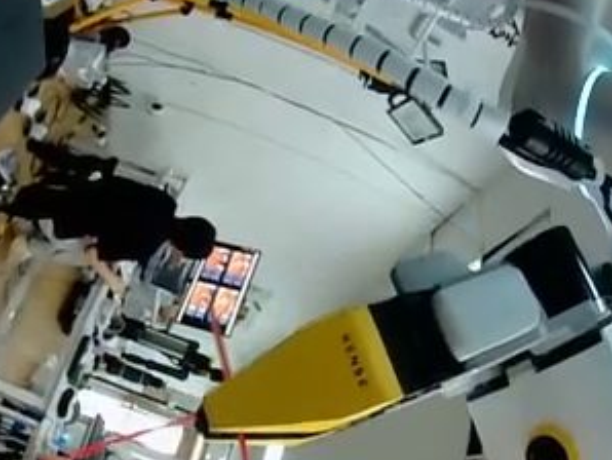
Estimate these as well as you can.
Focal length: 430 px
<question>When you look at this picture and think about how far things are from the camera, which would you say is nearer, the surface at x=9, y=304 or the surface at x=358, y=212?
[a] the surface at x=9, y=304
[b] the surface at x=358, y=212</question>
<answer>a</answer>
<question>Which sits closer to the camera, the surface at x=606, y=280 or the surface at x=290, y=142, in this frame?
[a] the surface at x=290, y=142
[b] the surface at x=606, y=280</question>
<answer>b</answer>
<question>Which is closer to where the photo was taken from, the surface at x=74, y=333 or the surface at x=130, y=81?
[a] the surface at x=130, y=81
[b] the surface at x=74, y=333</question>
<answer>b</answer>
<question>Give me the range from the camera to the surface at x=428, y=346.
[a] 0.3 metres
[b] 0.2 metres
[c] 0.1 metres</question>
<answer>c</answer>
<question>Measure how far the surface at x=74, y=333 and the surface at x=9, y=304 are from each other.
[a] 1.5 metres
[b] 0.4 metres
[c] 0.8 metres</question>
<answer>c</answer>
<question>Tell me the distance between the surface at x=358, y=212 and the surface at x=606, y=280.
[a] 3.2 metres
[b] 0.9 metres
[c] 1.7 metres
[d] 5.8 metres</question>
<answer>a</answer>
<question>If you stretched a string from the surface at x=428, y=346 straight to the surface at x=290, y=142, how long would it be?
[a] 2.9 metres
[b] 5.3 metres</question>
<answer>a</answer>
